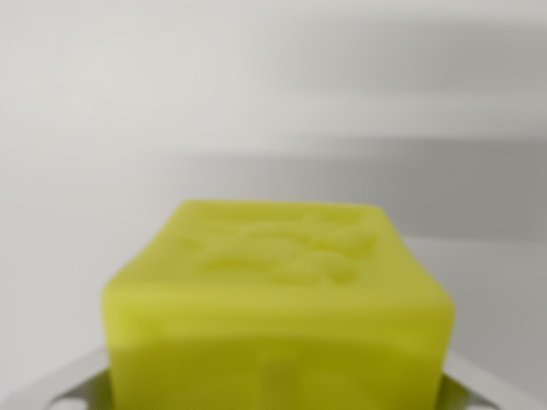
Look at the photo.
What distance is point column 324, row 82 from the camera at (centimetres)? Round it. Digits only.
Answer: 23
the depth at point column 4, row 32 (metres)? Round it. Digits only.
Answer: 0.23
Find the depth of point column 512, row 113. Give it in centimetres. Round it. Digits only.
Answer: 23
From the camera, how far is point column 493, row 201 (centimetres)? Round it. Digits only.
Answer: 24
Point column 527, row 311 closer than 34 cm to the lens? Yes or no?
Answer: Yes.
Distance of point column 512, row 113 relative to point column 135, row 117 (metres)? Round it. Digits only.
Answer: 0.20
